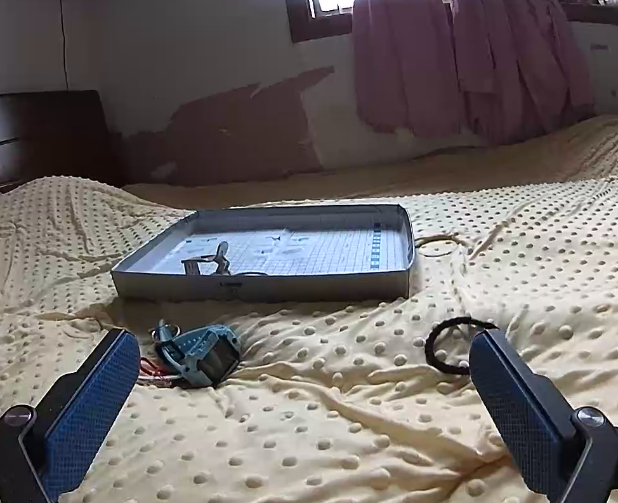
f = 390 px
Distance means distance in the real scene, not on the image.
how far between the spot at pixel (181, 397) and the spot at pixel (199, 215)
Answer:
427 millimetres
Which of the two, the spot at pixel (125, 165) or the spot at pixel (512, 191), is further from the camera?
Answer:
the spot at pixel (125, 165)
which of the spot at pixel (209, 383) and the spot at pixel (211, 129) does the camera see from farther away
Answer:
the spot at pixel (211, 129)
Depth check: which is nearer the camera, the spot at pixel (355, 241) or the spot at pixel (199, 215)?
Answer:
the spot at pixel (355, 241)
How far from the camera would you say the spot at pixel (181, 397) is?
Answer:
268 millimetres
